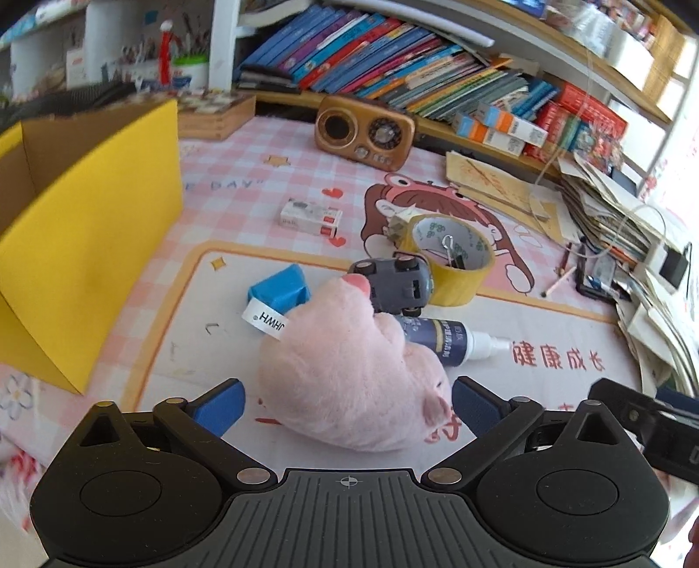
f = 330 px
* **more distant: the grey toy car located at 393,280 or the open yellow cardboard box located at 88,240:** the grey toy car
* **depth order the blue block located at 280,291 vs the yellow tape roll located at 455,284 - farther:** the yellow tape roll
* **the pink plush pig located at 341,372 range from camera:** 13.5 cm
* **the dark spray bottle located at 441,343-the brown radio located at 365,131 closer to camera:** the dark spray bottle
